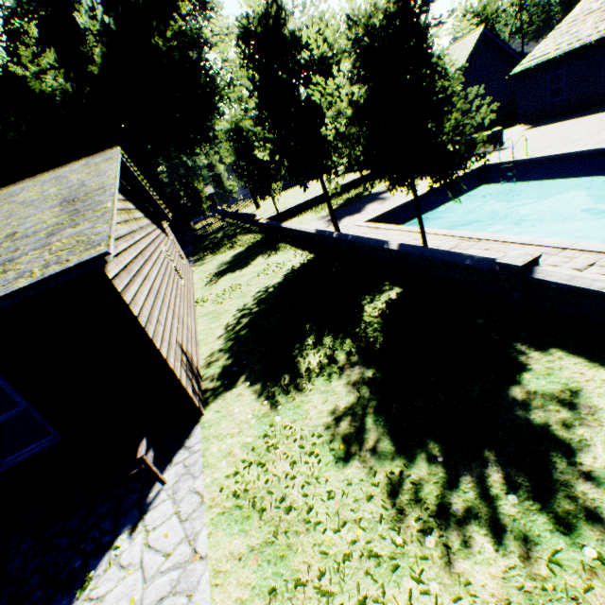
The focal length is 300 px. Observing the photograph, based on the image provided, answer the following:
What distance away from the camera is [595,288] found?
13.1 feet

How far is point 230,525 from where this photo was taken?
3814 millimetres

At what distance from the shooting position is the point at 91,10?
33.5m

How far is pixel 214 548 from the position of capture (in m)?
3.63

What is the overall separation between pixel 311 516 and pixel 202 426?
291 cm

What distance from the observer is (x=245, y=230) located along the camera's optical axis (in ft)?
89.6

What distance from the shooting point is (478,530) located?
9.43 ft

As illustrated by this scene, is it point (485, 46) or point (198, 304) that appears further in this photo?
point (485, 46)

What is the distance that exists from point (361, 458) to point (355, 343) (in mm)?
2558

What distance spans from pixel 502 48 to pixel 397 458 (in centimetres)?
3891

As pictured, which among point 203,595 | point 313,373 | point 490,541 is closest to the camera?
point 490,541

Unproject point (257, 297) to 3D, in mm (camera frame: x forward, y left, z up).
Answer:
(10750, 1596, 185)

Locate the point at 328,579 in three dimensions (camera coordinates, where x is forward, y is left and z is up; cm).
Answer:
(297, -25, -272)

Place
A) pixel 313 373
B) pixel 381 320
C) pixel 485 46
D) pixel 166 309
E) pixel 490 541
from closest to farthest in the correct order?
pixel 490 541 < pixel 313 373 < pixel 381 320 < pixel 166 309 < pixel 485 46

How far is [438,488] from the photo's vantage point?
3.32m

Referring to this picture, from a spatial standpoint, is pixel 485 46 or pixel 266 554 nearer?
pixel 266 554

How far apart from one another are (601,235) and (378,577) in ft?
41.1

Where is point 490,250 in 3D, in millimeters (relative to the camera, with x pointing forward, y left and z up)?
(7562, -4691, 1312)

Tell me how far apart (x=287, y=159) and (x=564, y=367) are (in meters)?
10.7

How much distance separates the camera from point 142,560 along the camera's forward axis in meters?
3.83

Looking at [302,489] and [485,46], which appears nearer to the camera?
[302,489]

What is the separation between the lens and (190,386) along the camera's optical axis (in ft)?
19.7

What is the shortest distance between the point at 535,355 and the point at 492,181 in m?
14.8
